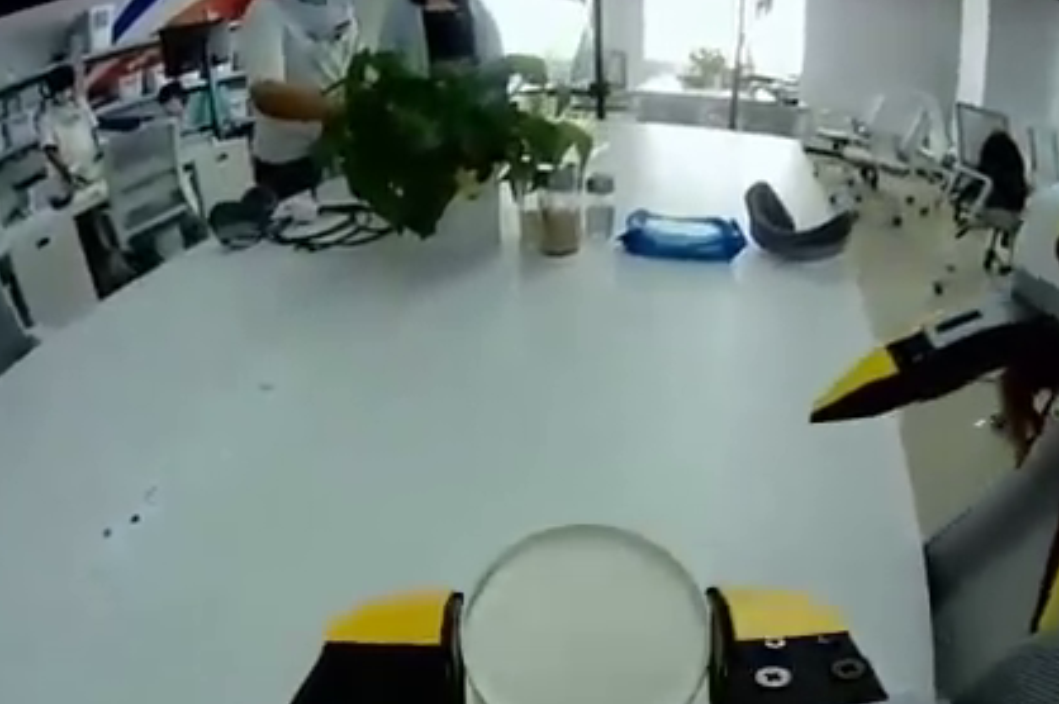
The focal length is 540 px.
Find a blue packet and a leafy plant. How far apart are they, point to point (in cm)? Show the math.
Blue packet: pixel (685, 239), depth ≈ 74.1 cm
Leafy plant: pixel (416, 140), depth ≈ 58.8 cm
Offset across the image ≈ 35.7 cm
Depth offset = 74.1 − 58.8 = 15.3 cm
Straight-line distance = √(offset across the image² + depth offset²) = √(35.7² + 15.3²) = 38.8 cm
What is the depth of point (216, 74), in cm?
286.3
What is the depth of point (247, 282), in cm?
71.8
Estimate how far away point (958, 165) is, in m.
2.155
